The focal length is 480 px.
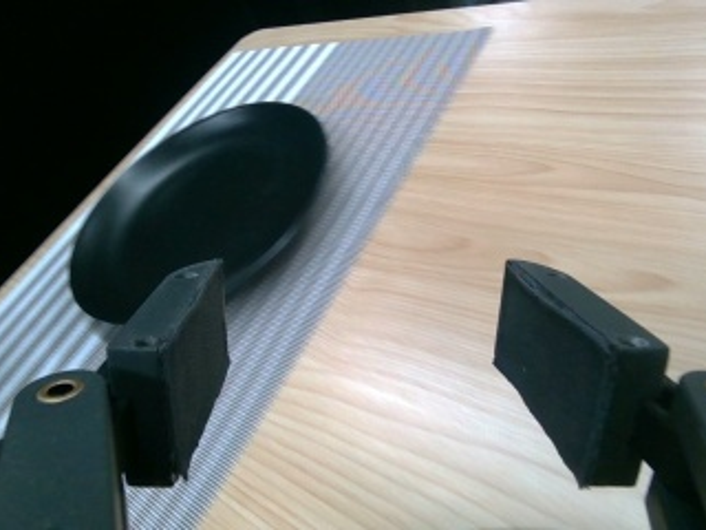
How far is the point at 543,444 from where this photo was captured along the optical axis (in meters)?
0.191

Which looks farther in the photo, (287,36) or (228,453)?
(287,36)

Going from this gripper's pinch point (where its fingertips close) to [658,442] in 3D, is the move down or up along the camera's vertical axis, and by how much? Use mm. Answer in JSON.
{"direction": "down", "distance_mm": 18}

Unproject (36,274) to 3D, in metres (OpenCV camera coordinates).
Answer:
(-0.275, 0.009, 0.398)

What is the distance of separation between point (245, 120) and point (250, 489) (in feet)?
0.928

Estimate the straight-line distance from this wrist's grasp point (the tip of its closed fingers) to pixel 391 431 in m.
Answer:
0.123

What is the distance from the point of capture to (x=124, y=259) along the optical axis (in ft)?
1.149

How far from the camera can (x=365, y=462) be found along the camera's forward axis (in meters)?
0.209

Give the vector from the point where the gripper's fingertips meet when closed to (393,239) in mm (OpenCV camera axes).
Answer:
(22, -21, 170)

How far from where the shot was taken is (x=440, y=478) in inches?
7.71

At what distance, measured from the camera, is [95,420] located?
5.9 centimetres

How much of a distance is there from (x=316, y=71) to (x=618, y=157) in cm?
27.8

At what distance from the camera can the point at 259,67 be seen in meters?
0.491

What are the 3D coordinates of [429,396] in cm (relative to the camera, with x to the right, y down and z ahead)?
(3.4, 5.9, 21.8)

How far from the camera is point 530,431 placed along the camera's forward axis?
0.641 ft

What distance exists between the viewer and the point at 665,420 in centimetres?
6.8

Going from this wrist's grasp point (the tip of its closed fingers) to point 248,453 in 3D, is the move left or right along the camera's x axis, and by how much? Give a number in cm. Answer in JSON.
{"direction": "left", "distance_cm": 5.3}

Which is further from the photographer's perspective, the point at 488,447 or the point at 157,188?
the point at 157,188

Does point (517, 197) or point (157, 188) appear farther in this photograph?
point (157, 188)

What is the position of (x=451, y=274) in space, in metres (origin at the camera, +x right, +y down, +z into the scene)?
(0.051, 0.005, 0.254)

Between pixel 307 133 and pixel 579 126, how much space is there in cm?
17.6

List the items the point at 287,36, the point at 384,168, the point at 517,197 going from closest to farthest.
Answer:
the point at 517,197
the point at 384,168
the point at 287,36

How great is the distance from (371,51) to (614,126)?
22.8cm

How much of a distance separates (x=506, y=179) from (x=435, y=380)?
0.421 feet

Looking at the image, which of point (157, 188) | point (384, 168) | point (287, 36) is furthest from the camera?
point (287, 36)

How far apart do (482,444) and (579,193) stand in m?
0.143

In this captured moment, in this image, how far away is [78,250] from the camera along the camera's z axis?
35.3 centimetres
